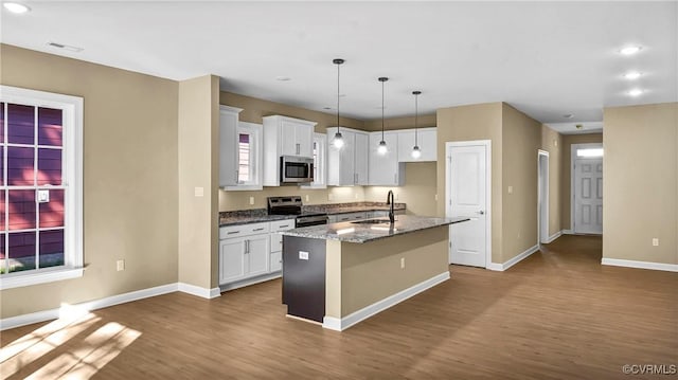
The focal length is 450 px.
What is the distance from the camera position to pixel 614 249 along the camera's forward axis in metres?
7.22

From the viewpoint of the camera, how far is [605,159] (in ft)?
23.8

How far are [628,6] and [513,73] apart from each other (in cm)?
192

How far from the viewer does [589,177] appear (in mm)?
11008

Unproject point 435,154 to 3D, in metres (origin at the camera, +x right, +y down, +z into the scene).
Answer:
(1.71, -0.63, 7.88)

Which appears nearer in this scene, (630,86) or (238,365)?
(238,365)

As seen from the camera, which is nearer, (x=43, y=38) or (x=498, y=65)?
(x=43, y=38)

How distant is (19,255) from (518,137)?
710 cm

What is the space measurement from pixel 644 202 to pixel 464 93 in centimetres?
349

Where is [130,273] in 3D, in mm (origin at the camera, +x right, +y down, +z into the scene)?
(-2333, 938, 5020)

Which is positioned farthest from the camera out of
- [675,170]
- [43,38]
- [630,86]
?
[675,170]

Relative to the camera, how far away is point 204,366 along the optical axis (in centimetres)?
325

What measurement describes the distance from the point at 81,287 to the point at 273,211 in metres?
2.86

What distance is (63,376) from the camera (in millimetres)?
3090

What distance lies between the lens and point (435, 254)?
5.87 m

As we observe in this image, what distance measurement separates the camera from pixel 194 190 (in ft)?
17.5

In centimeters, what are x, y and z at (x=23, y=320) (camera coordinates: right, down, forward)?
(-293, 121, 416)

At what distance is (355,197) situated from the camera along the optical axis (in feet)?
29.0

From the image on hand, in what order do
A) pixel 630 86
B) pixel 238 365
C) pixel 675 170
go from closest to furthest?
pixel 238 365 → pixel 630 86 → pixel 675 170

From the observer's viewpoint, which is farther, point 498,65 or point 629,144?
point 629,144

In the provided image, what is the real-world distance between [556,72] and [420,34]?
2.17m

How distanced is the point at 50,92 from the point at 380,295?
3.83 metres

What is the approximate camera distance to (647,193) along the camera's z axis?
274 inches
